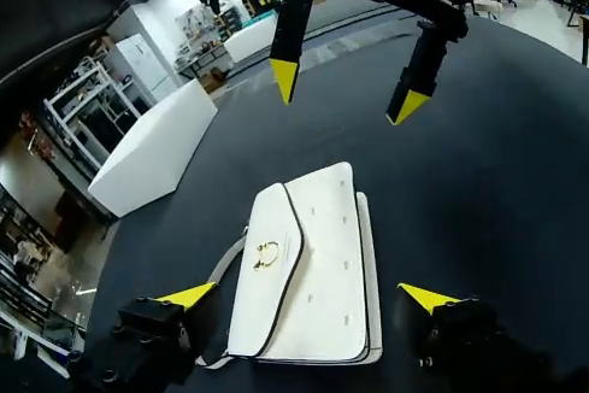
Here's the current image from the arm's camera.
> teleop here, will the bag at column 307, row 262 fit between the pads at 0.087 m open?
no
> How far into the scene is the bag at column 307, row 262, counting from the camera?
roughly 0.22 m
